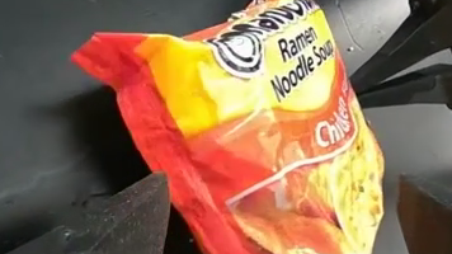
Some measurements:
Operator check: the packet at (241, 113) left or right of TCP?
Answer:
left
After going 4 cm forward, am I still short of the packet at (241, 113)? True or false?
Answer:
false
